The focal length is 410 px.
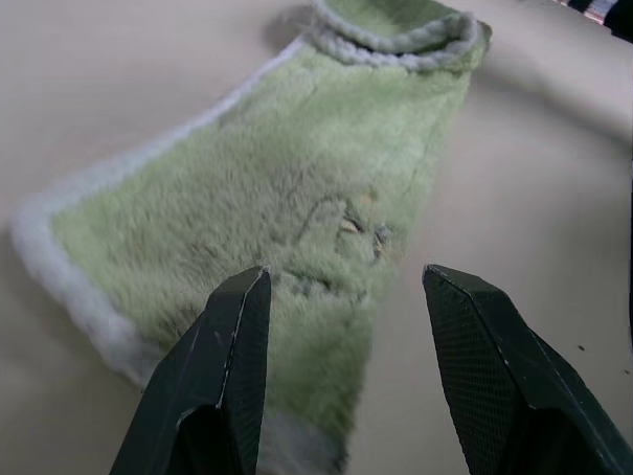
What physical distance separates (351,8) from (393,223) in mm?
165

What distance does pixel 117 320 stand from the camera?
4.01 inches

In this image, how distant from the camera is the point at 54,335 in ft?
0.34

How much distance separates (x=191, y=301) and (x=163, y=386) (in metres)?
0.05

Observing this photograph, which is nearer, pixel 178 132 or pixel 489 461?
pixel 489 461

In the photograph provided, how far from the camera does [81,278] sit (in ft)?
0.35

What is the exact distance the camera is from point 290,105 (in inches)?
7.30

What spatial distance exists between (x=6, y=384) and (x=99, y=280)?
0.03 m

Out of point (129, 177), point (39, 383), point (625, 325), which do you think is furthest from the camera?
point (625, 325)

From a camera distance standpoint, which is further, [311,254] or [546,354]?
[311,254]

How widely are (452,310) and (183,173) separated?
0.10 metres

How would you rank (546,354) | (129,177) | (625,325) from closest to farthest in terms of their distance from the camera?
(546,354) < (129,177) < (625,325)

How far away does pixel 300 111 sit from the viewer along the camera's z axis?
18.4 centimetres

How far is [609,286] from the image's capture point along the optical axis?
0.633ft

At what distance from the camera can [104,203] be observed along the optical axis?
123mm

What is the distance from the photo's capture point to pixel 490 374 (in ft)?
0.22

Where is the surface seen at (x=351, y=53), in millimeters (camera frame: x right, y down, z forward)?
(18, -99, 223)

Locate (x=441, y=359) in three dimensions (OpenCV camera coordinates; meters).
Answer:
(0.027, 0.027, 0.091)

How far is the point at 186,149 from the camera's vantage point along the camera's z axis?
0.15 m

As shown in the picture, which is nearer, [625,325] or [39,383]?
[39,383]

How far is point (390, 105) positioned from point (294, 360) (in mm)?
147

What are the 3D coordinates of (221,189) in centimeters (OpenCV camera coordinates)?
(-3.2, -1.6, 13.9)

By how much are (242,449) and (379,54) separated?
0.708ft
